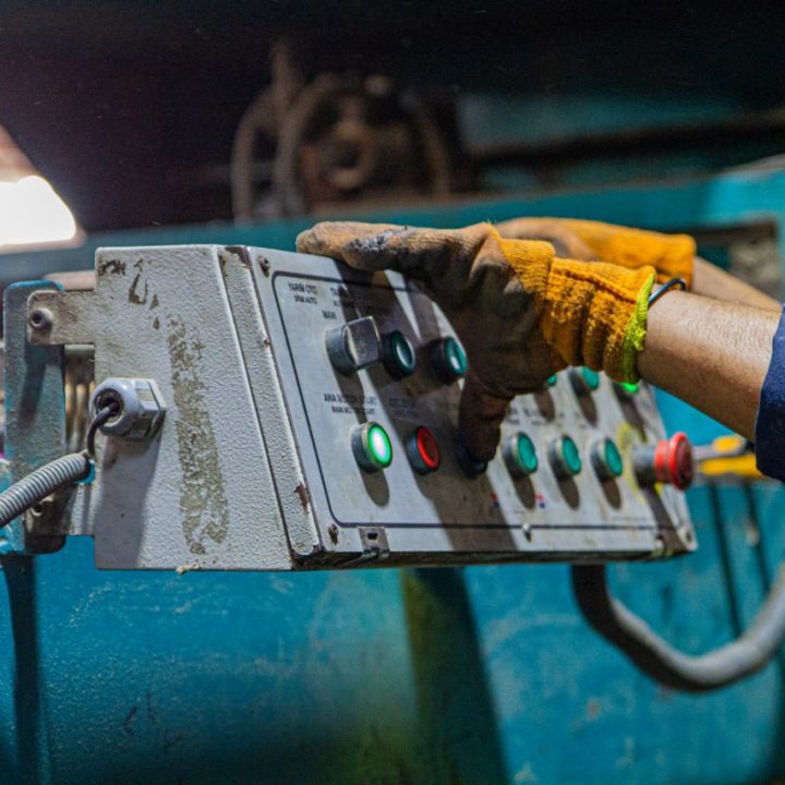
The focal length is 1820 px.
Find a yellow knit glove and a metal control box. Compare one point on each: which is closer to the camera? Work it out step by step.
Yellow knit glove: at (507, 309), depth ≈ 114.9 cm
Metal control box: at (306, 420), depth ≈ 102.7 cm
Comparison: 102.7 < 114.9
Answer: metal control box
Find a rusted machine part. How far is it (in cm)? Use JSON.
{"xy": [334, 145], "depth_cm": 243.1}
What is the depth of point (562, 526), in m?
1.220
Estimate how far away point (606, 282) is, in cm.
115.7
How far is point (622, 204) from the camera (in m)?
2.016
